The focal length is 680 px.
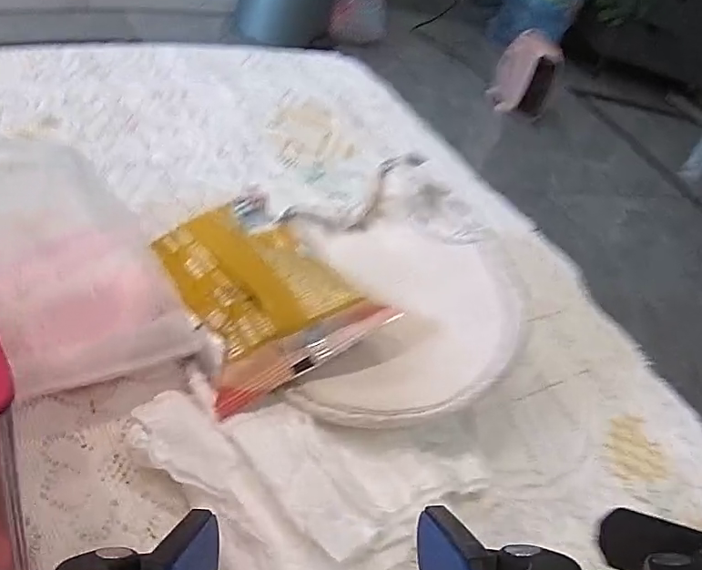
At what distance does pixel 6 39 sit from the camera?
1299mm

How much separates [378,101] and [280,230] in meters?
0.305

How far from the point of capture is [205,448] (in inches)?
10.12

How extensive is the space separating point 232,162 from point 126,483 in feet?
0.828

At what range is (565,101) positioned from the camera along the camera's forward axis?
7.055 feet

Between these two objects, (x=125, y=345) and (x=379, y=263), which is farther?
(x=379, y=263)

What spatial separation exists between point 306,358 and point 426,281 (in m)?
0.080

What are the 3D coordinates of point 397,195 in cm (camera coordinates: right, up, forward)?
(2.4, 4.7, 35.2)

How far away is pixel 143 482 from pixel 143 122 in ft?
0.921

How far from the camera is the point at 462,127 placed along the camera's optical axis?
1660 millimetres

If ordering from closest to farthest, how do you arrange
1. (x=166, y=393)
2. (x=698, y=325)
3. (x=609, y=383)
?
(x=166, y=393) < (x=609, y=383) < (x=698, y=325)

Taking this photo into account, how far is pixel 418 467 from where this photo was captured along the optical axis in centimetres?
28.2

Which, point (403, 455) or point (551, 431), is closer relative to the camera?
point (403, 455)

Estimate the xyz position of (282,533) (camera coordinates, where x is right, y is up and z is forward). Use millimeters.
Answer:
(-25, -91, 239)

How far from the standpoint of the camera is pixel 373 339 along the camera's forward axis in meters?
0.310

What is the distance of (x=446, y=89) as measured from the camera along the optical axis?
1.818 meters

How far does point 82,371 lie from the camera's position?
0.816 feet

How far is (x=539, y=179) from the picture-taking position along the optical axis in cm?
159.3

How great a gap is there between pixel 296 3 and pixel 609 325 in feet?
4.511

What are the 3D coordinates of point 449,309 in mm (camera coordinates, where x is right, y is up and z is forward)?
(47, -11, 320)

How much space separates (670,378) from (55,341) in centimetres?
119.8

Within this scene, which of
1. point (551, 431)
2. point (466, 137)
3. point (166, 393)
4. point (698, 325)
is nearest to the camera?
point (166, 393)
